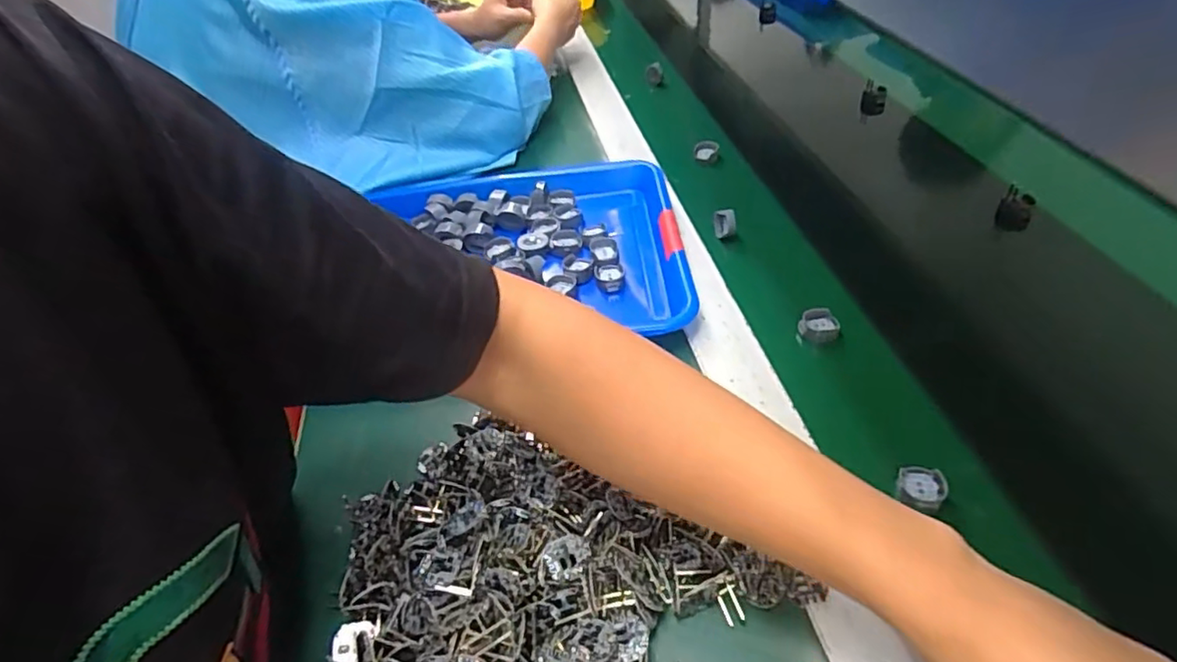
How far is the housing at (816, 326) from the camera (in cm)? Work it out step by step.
Edges: (797, 326), (840, 326)
Physical size ≈ 3.4 cm
Size in the image = 840 - 797 = 43 px
Focal length ≈ 620 px
Distance from the camera = focal length * physical size / size in the image = 620 * 3.4 / 43 = 49.0 cm
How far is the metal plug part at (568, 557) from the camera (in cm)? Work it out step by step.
Edges: (539, 556), (590, 556)
Physical size ≈ 2.7 cm
Size in the image = 590 - 539 = 51 px
Distance from the camera = focal length * physical size / size in the image = 620 * 2.7 / 51 = 32.8 cm
